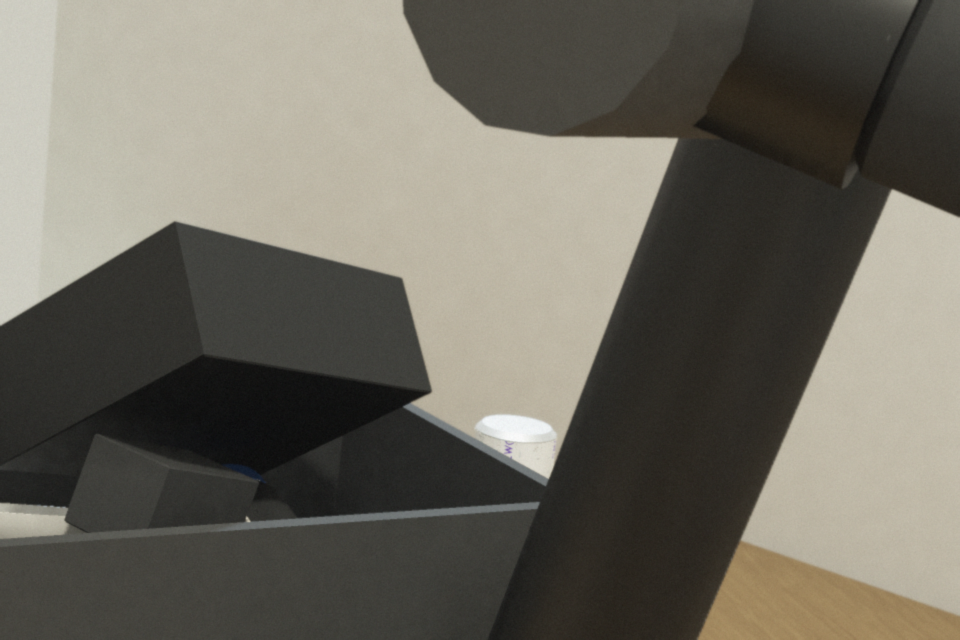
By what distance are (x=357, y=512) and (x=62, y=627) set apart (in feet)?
1.114

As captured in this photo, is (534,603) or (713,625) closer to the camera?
(534,603)

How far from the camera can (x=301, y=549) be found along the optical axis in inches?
30.02

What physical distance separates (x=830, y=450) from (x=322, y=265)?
11.321 feet

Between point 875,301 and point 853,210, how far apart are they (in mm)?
3621

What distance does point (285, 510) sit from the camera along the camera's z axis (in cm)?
89.0

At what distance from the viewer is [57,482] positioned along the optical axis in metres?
0.965

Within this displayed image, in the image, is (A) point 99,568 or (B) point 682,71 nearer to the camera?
(B) point 682,71

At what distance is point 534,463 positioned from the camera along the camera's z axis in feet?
3.628

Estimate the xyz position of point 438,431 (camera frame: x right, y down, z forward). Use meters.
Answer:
(-0.023, 0.061, 0.955)

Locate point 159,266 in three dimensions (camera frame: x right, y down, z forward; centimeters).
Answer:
(-14.7, -2.4, 79.2)

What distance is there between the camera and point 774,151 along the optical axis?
44.3cm

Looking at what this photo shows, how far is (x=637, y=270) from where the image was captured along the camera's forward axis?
22.73 inches

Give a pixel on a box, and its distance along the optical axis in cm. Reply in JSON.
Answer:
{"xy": [206, 354], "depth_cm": 77.0}

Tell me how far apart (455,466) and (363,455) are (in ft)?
0.351

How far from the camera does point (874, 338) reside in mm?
4081

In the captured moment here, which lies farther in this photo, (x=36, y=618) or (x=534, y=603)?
(x=36, y=618)

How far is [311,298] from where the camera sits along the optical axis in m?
0.853
